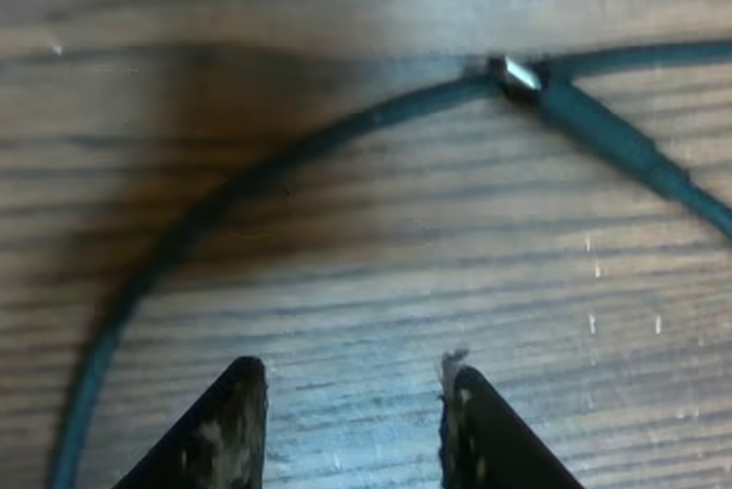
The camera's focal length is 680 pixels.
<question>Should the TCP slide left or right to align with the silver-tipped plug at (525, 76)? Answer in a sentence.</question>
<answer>Relative to the end effector, the silver-tipped plug at (525, 76) falls on the right.</answer>
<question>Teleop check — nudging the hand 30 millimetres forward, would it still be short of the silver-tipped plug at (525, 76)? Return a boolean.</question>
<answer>True</answer>
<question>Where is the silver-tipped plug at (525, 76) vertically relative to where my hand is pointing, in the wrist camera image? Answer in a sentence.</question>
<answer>On the wrist cam picture, the silver-tipped plug at (525, 76) is away from where the fingers aim, vertically, by 33 millimetres up.</answer>
